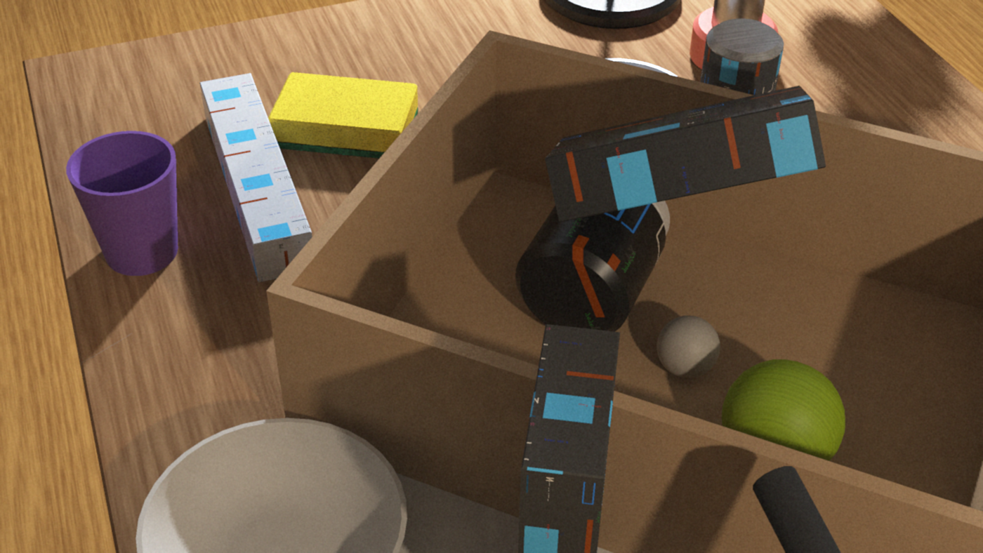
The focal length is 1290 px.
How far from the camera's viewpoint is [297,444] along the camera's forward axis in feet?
2.485

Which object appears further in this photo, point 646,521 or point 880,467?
point 880,467

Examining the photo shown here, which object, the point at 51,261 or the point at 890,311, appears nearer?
the point at 890,311

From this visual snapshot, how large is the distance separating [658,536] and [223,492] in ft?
0.820

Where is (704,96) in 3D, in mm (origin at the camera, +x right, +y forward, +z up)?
(143, 867, 121)

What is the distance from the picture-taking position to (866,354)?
84.8 cm

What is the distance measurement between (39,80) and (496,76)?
41.1cm

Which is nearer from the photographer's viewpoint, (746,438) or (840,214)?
(746,438)

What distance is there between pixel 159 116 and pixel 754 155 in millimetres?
525

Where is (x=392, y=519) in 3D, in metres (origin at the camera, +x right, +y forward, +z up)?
(-0.055, 0.716, -0.135)

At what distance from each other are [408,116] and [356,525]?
0.384 meters

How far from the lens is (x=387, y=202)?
813 mm

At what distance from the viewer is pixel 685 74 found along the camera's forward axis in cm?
109.6

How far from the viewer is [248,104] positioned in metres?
0.996

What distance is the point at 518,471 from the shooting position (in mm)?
723

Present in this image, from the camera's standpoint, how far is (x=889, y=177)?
2.776 ft

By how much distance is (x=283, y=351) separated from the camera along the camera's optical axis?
74.6cm
